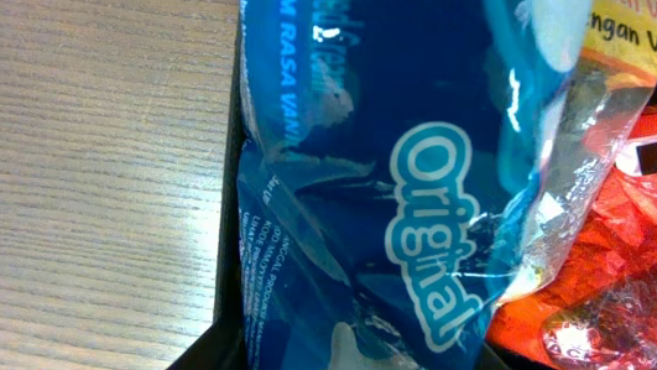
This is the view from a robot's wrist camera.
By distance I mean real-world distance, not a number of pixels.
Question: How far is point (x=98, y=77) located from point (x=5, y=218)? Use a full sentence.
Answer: The Euclidean distance from point (x=98, y=77) to point (x=5, y=218) measures 3.0 in.

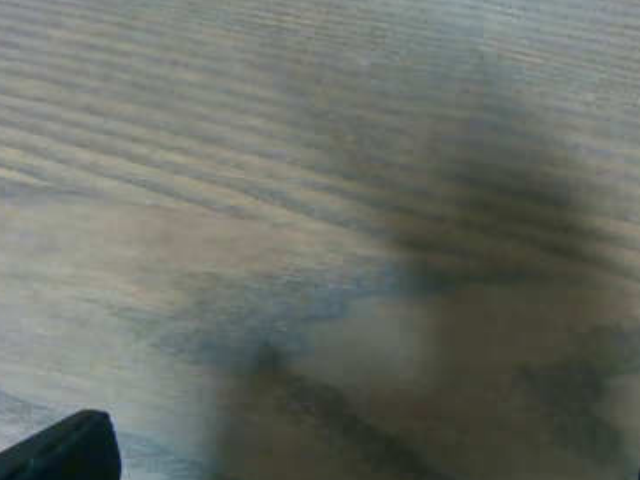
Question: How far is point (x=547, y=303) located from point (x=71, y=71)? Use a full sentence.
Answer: The Euclidean distance from point (x=547, y=303) to point (x=71, y=71) measures 7.1 in.

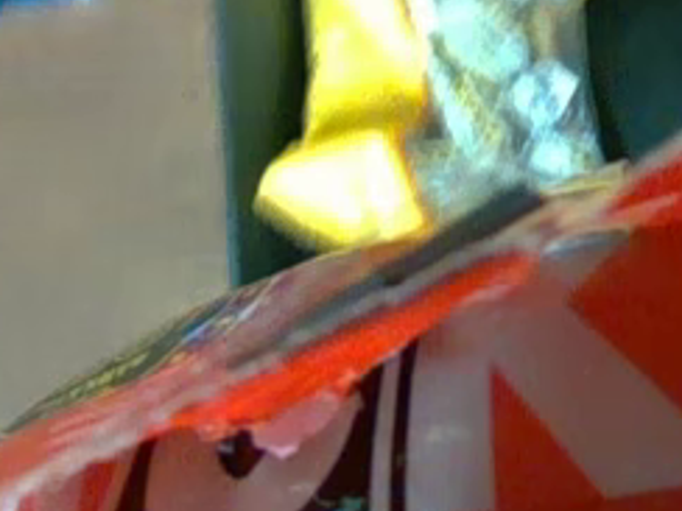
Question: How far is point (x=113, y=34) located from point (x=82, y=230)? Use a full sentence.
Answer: The Euclidean distance from point (x=113, y=34) to point (x=82, y=230) measures 2.4 in.

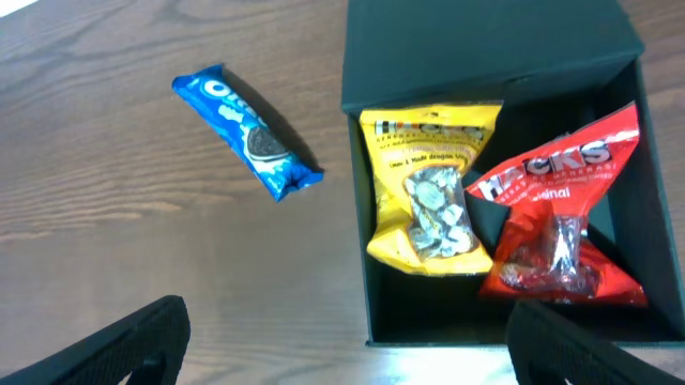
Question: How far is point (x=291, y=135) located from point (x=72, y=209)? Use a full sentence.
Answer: The Euclidean distance from point (x=291, y=135) to point (x=72, y=209) measures 13.0 in.

